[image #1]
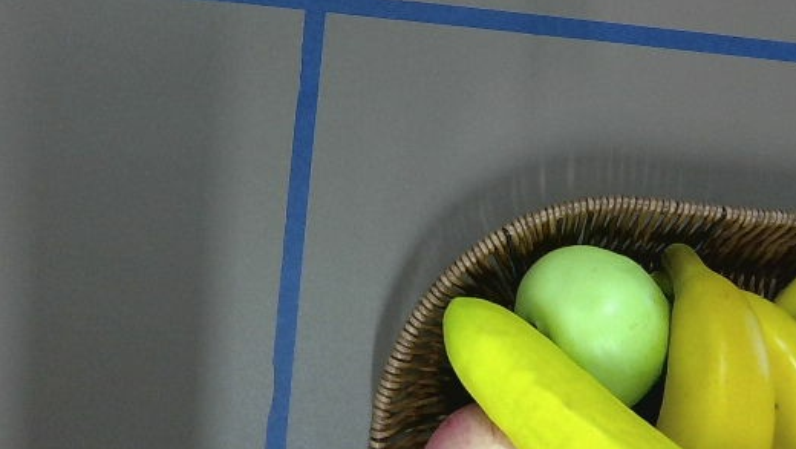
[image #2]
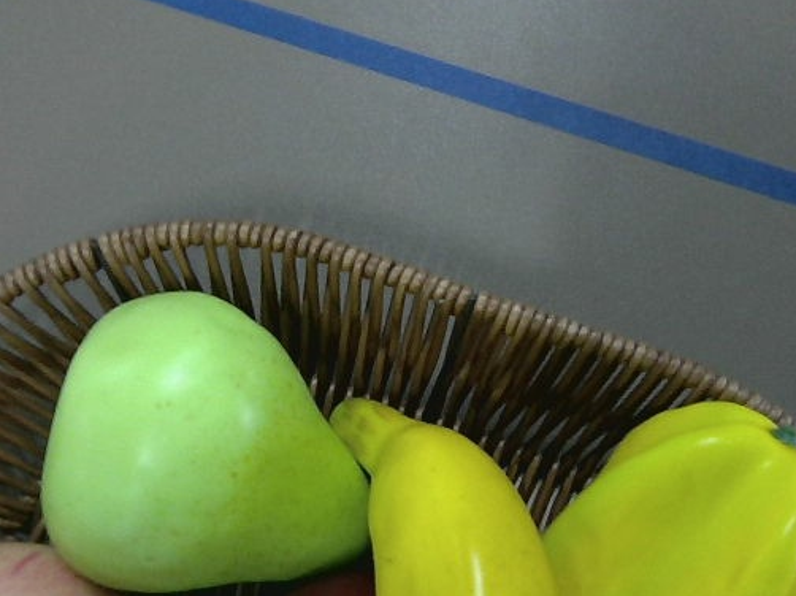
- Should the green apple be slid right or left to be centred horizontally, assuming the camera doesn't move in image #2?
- Right
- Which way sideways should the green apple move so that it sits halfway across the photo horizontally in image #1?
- Left
